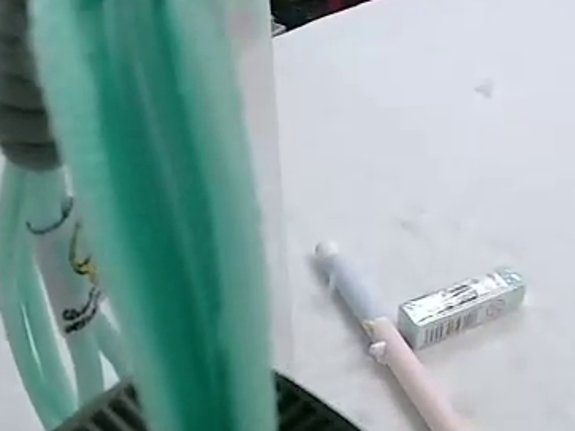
longest side of the small box:
2.4 inches
Euclidean distance the pink pen @ (403, 365) to the teal pouch @ (171, 230):
9.4 inches
the pink pen depth estimate:
12.1 inches
the small box width estimate:
0.8 inches
